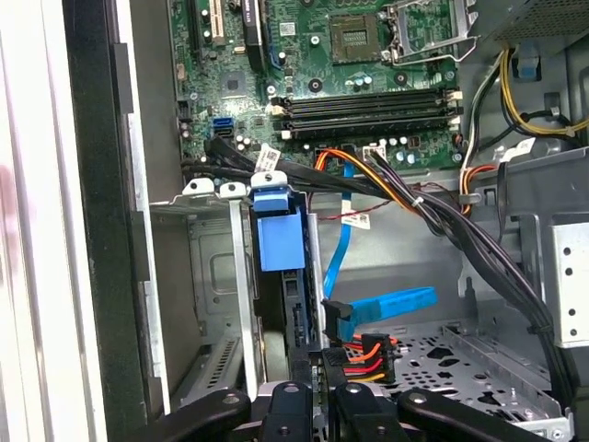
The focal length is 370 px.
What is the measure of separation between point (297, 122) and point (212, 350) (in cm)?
21.0

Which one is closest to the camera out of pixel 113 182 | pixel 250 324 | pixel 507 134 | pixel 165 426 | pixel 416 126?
pixel 165 426

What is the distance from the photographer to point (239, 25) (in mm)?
311

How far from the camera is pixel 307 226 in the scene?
0.617ft

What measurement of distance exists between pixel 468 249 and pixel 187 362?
20.8 cm

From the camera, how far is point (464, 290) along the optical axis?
27.8 centimetres

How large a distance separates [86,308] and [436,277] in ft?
1.065

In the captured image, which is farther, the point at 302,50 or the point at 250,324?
the point at 302,50

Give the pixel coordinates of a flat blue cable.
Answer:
[386, 302]

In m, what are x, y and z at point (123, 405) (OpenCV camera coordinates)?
(-0.074, 0.079, 0.159)

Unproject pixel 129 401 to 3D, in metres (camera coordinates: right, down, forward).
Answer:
(-0.072, 0.078, 0.159)

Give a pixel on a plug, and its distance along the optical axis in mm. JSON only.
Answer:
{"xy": [387, 363], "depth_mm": 184}

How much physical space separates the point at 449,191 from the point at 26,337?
409 millimetres

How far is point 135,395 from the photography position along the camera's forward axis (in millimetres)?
159

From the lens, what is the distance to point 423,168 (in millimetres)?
322

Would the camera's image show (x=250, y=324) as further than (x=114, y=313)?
Yes

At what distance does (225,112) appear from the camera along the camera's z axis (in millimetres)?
313

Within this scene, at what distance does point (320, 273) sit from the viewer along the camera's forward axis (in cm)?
18.8

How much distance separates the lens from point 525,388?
21.0 cm
